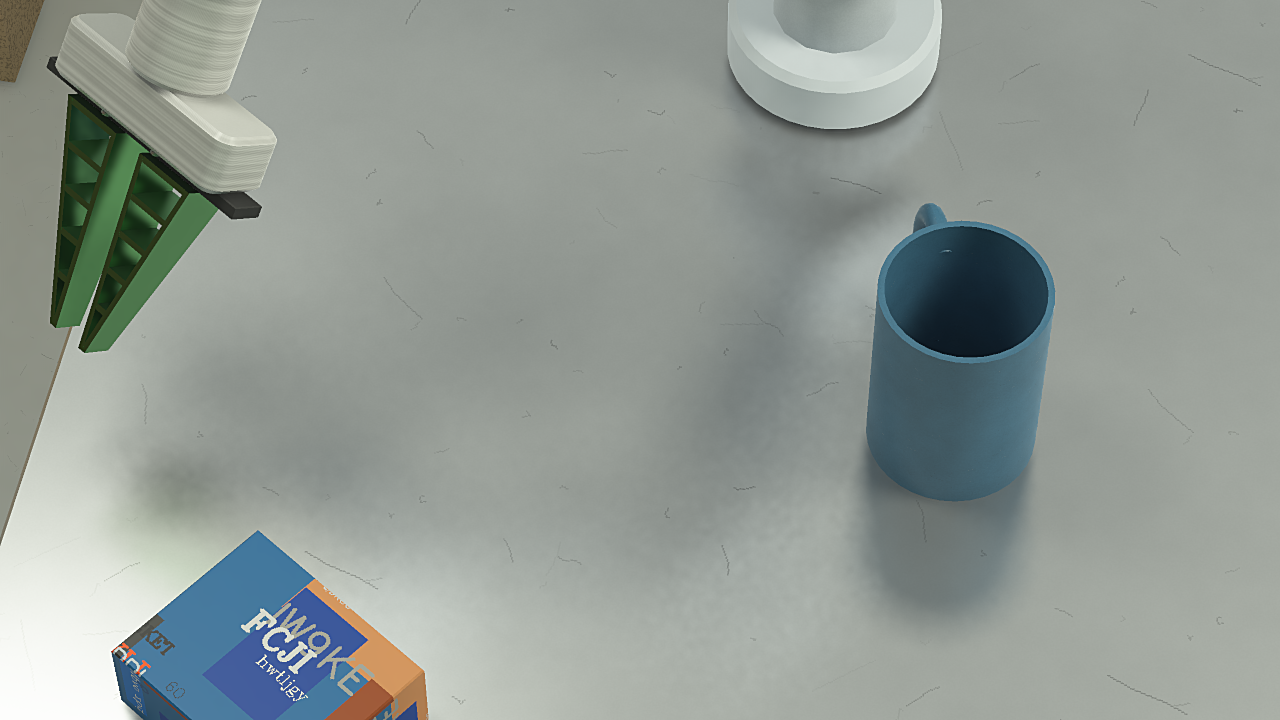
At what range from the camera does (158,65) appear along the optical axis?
5.431 feet

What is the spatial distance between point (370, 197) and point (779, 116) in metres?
0.202

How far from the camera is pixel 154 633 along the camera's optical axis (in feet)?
5.544

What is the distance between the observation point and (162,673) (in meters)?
1.678

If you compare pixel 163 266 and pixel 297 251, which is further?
pixel 297 251

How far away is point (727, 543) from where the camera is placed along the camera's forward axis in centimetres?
176.7

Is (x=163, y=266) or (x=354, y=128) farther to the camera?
(x=354, y=128)

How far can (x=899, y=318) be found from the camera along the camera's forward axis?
1.774 meters

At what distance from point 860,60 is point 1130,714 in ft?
1.180

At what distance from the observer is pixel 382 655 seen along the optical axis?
1.683m

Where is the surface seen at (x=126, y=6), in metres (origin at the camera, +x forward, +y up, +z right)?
(2.991, 0.268, -0.390)

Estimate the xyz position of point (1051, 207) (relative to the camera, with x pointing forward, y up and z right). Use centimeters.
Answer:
(187.8, 7.3, 19.6)

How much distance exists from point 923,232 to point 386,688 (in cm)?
31.0

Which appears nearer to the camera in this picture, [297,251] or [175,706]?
[175,706]

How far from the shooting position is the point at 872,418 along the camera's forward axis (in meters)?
1.777

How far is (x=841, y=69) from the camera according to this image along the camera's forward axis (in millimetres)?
1883

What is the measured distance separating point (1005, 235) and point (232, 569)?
36.8 centimetres

